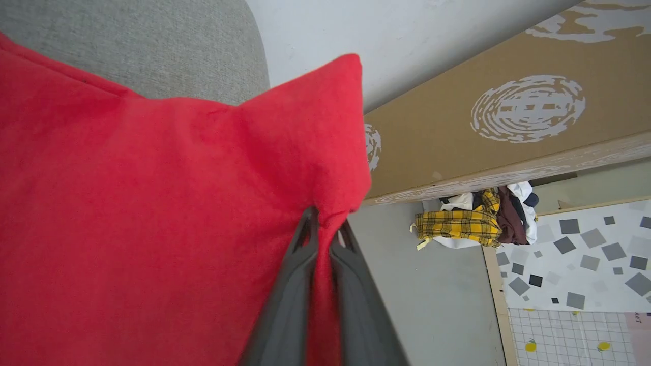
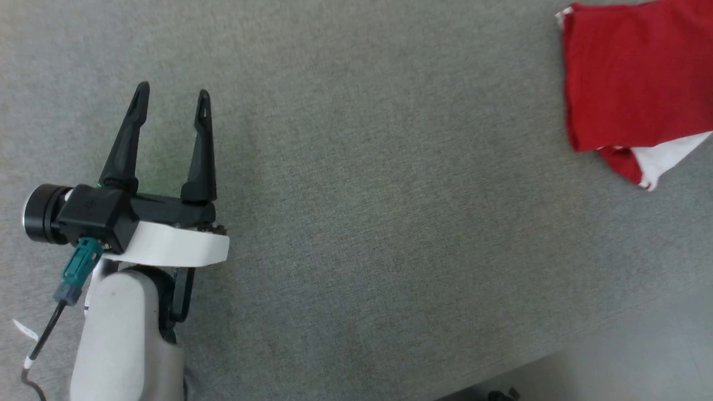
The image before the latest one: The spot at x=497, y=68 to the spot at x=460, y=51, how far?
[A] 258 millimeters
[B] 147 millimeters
A
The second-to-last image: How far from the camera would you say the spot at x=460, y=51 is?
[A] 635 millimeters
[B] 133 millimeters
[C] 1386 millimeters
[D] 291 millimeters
A
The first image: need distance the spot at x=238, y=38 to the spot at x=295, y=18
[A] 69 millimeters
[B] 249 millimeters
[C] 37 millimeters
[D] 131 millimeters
B
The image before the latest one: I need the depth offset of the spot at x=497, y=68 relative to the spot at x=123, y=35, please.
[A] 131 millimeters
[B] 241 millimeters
B
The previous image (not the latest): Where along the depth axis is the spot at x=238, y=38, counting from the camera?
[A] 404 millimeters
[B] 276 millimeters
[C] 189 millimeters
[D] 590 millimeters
B
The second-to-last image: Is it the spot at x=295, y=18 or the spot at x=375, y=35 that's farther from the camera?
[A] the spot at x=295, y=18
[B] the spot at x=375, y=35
B
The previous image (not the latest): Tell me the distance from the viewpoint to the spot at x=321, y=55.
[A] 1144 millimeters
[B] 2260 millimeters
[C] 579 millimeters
C
